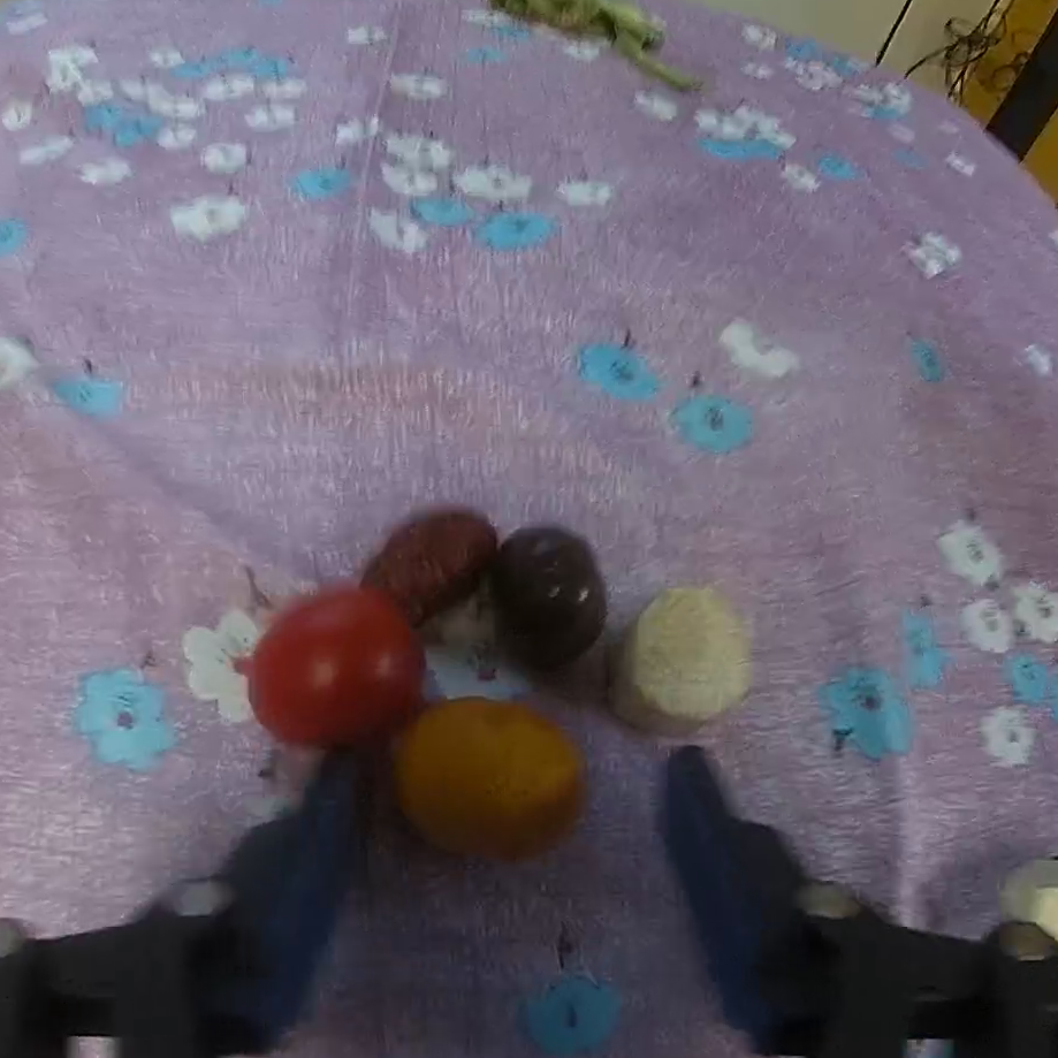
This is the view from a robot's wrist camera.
### What distance is the red tomato at (337, 670) from the camera at (metres)? Leave out the unit.
0.112

### Jaw opening for the red tomato at (337, 670) (metres)? Leave out the unit.
0.030

### Tell me the width of the orange fruit at (485, 774) in the real world. Answer in metres. Leave out the unit.
0.031

### Quick one: depth of the orange fruit at (485, 774) (metres)? Leave out the unit.
0.107

